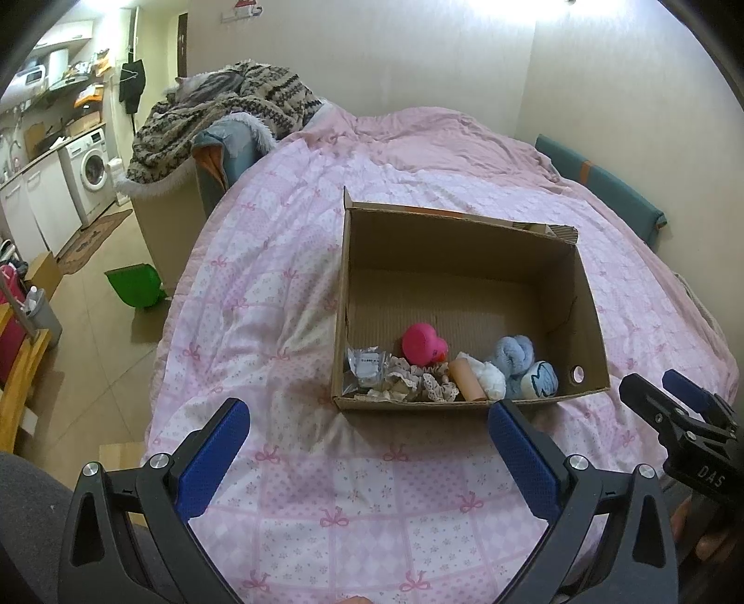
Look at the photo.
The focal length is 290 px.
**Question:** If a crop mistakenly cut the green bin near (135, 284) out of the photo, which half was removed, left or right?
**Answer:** left

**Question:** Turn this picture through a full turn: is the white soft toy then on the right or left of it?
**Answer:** right

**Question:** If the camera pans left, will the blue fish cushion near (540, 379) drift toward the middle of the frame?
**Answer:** no

